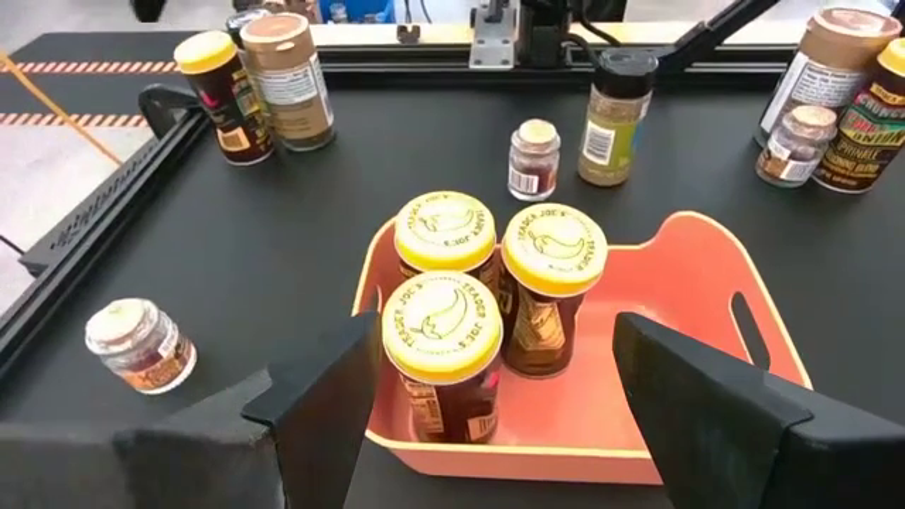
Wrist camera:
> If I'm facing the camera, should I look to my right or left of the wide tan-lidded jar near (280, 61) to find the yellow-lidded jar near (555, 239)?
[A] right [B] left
[B] left
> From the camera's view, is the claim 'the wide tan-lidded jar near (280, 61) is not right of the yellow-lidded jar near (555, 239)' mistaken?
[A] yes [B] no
[B] no
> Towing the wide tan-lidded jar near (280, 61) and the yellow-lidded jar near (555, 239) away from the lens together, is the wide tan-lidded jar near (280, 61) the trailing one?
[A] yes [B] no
[B] no
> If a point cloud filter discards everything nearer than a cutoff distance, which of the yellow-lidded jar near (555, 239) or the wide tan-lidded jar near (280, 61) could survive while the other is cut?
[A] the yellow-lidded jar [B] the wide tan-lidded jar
[B] the wide tan-lidded jar
